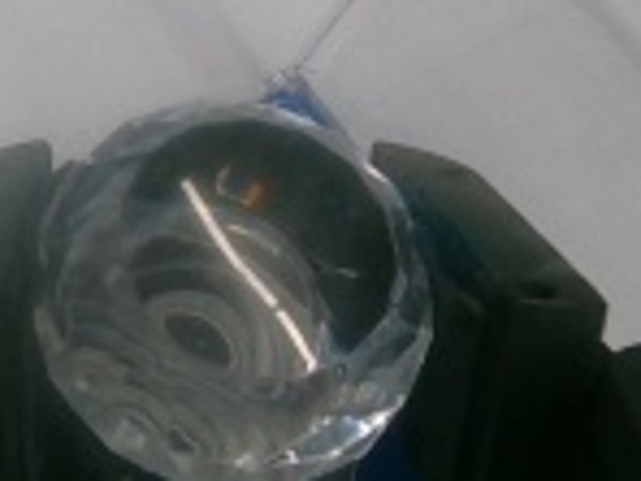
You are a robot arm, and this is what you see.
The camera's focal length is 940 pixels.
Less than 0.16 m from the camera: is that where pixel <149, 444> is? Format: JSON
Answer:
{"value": true}
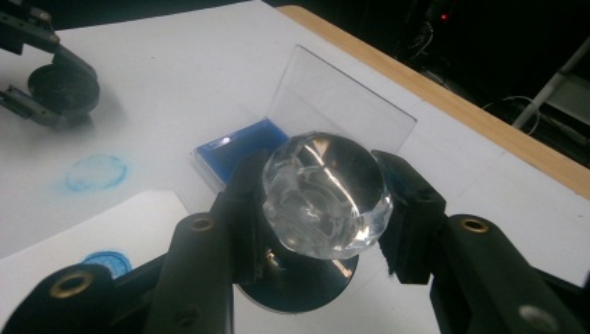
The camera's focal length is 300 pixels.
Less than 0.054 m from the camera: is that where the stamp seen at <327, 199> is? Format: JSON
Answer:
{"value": false}
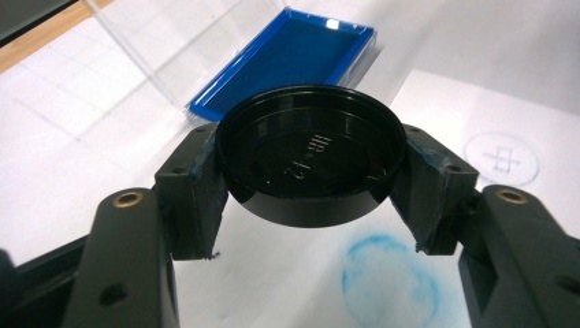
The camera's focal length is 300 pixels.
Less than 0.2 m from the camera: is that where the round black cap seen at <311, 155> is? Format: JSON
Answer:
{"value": true}
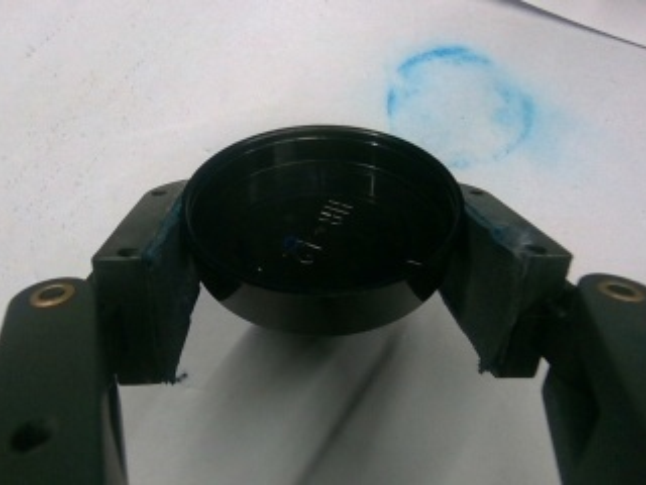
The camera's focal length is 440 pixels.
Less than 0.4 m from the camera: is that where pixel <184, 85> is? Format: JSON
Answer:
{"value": true}
